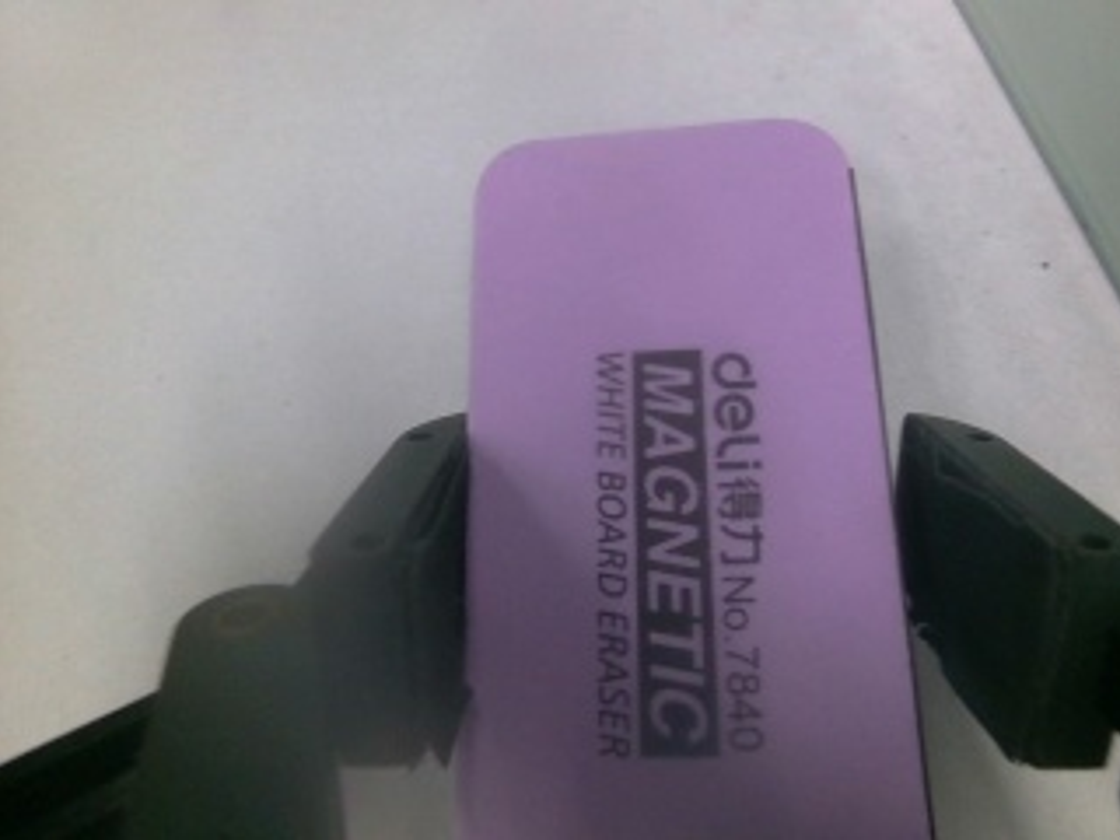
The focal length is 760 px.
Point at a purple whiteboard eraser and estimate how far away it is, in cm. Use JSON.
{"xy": [691, 712], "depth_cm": 7.1}
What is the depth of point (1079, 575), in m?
0.064
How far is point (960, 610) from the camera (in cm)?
7.8
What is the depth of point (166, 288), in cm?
13.7
